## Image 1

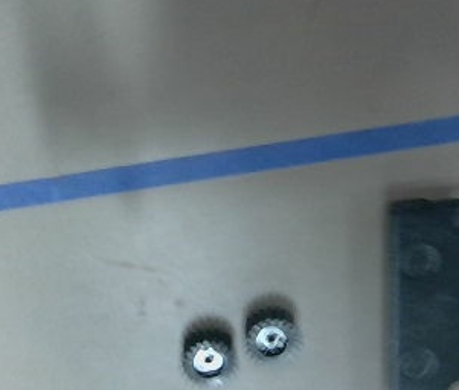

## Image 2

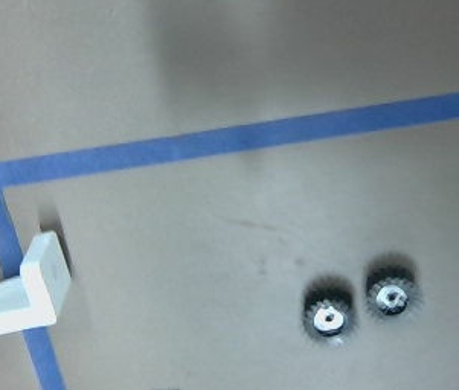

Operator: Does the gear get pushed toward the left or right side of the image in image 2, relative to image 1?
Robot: right
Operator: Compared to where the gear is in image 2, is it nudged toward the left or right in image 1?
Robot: left
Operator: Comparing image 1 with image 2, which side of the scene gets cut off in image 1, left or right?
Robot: left
